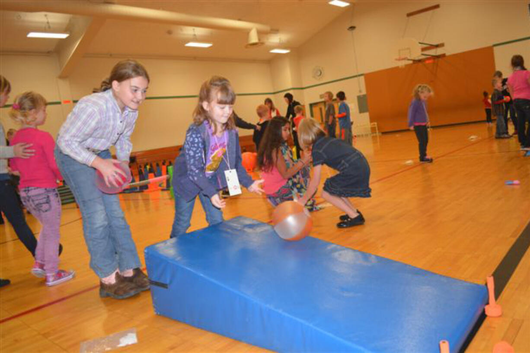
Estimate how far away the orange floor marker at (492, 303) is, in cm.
158.5
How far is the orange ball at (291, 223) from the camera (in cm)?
230.9
